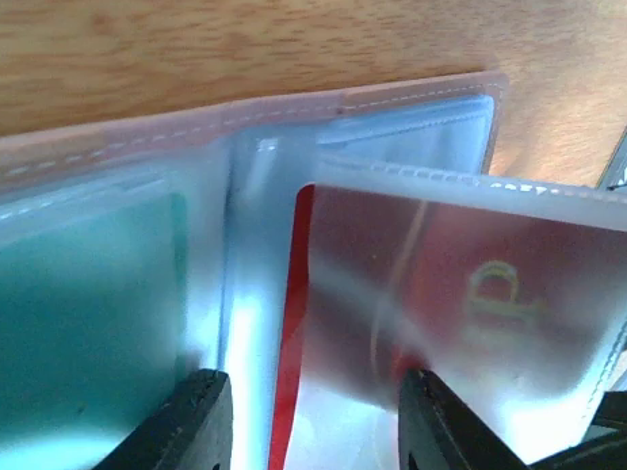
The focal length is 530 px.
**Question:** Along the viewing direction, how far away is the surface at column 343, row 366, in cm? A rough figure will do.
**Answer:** 10 cm

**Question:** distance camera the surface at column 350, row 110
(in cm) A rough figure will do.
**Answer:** 10 cm

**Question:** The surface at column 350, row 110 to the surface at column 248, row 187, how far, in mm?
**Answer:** 26 mm

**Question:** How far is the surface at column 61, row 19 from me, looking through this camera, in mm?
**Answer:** 58 mm

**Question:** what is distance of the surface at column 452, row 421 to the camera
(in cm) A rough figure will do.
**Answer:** 7 cm

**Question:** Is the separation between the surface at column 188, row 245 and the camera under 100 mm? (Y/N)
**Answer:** Y

